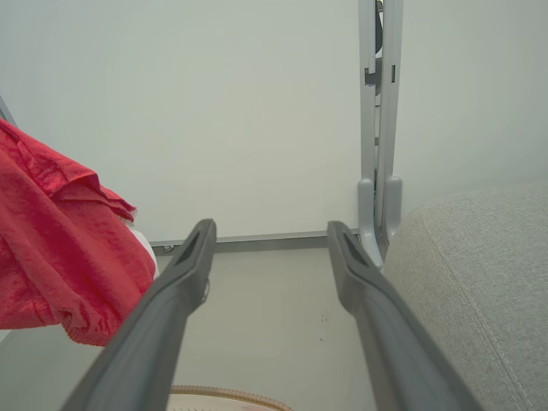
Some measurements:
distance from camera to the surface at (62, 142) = 771 mm
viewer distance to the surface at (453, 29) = 559 mm
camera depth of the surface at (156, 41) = 620 mm
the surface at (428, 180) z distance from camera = 723 mm
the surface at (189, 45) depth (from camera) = 618 mm
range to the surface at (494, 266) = 298 mm
